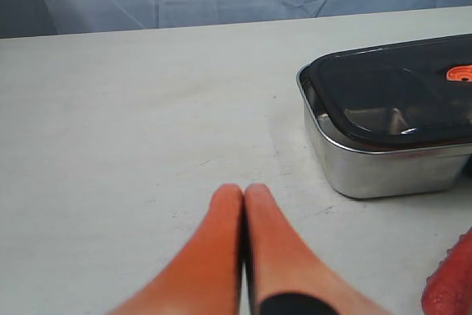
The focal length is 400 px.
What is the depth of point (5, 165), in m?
0.403
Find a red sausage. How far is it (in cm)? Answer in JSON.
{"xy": [455, 287], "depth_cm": 24.8}
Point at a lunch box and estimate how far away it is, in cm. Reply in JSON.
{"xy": [405, 114], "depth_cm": 31.4}
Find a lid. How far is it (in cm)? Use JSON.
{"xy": [421, 93], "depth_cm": 33.5}
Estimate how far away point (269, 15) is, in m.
0.752
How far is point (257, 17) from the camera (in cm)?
75.2
